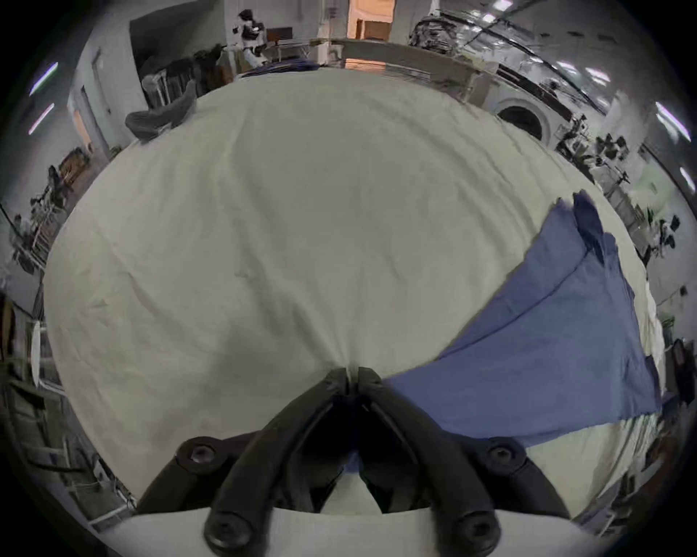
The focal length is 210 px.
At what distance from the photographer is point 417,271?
0.146 meters

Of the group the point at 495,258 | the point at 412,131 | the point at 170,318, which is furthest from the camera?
the point at 412,131

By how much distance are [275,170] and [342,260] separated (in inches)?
4.71

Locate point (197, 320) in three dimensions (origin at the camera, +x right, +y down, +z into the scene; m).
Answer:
(-0.103, 0.028, 0.114)

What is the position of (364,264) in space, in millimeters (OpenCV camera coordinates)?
(11, -10, 143)

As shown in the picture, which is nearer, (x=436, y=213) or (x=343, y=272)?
(x=343, y=272)

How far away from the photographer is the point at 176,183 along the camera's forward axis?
167 millimetres

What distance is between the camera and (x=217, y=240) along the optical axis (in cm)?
13.9

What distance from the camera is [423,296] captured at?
0.139 metres

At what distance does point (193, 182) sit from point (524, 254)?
0.367 metres

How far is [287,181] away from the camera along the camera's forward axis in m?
0.171

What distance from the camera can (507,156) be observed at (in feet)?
0.876

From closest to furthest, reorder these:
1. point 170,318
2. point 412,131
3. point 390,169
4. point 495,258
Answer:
point 170,318 < point 495,258 < point 390,169 < point 412,131

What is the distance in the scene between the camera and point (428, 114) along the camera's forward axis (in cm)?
29.9

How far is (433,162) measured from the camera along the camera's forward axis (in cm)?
20.8

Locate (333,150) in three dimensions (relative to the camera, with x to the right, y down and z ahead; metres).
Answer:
(-0.016, -0.140, 0.198)

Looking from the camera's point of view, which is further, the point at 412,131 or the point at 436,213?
the point at 412,131

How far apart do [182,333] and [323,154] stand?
209mm

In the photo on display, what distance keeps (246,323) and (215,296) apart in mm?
31

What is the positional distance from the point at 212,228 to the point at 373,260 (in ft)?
0.436

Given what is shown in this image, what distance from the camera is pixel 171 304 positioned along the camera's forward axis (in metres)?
0.115

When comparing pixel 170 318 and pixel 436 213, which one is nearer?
pixel 170 318

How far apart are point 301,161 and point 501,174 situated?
279 millimetres
